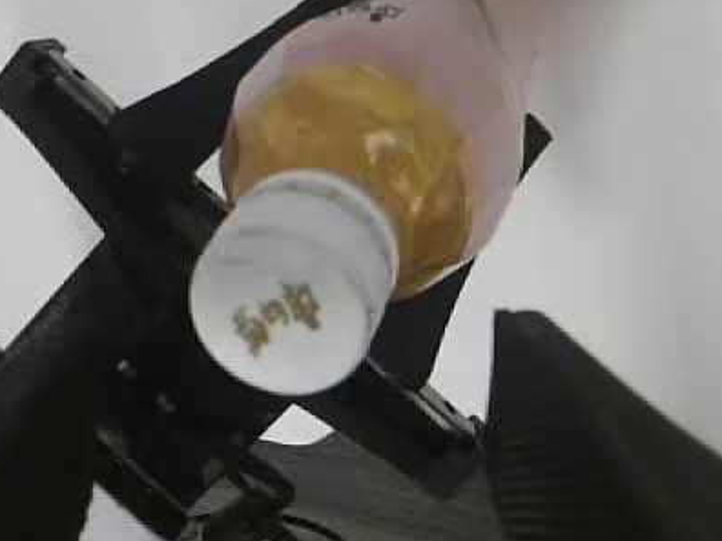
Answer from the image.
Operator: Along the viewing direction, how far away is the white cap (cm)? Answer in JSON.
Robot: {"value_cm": 15}
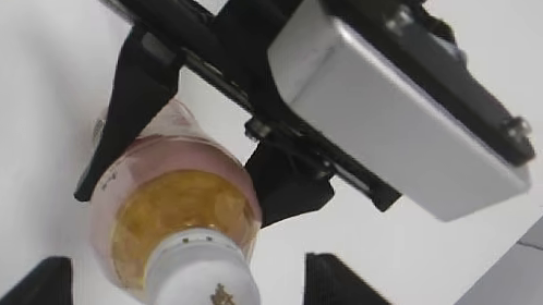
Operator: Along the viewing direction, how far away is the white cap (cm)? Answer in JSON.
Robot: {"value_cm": 16}
